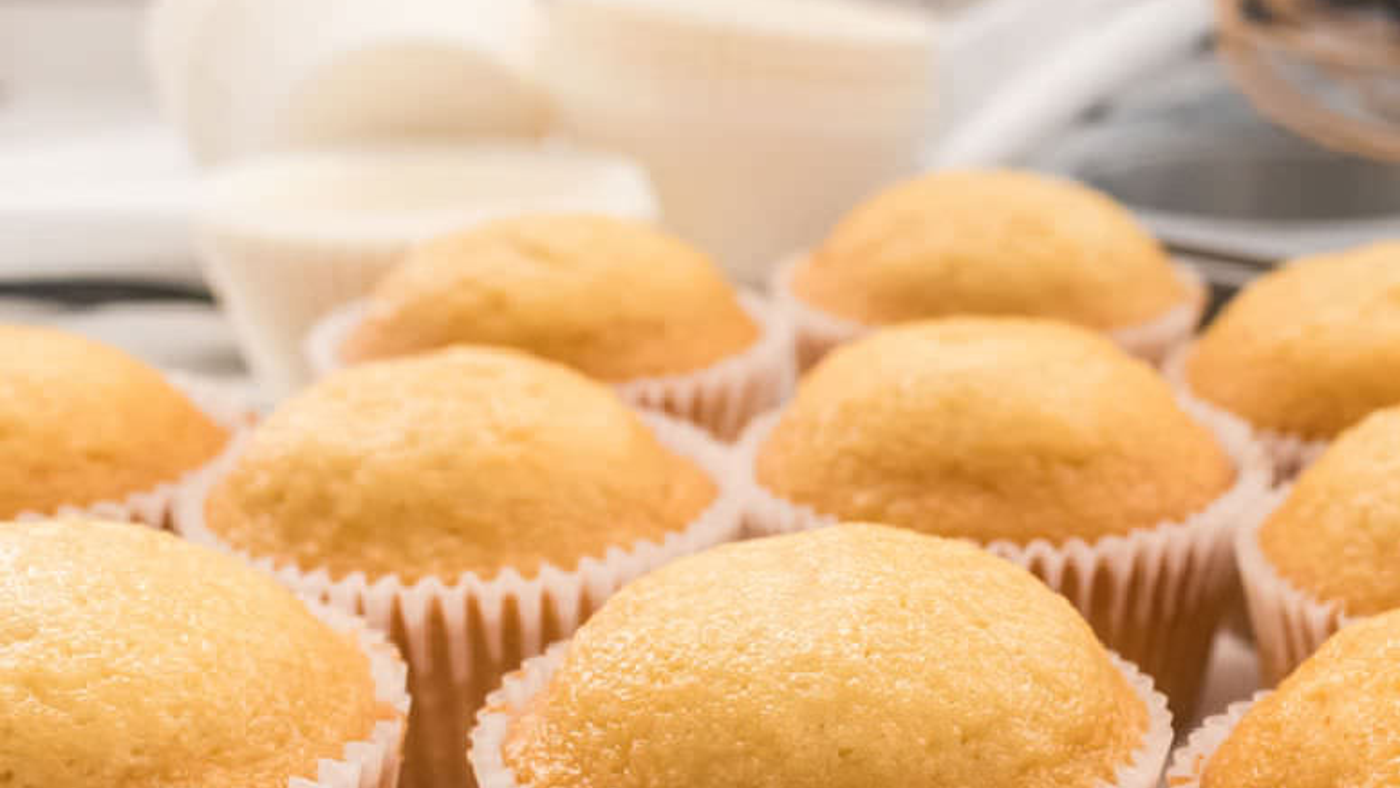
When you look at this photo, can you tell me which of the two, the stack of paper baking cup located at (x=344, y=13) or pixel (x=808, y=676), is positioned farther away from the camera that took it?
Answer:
The stack of paper baking cup located at (x=344, y=13).
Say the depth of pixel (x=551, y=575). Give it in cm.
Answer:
40.8 cm.
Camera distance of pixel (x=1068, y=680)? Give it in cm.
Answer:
36.8 cm.
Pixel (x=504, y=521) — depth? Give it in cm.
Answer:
41.1 cm.
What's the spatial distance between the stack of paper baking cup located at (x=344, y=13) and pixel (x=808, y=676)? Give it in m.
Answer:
0.240 m.
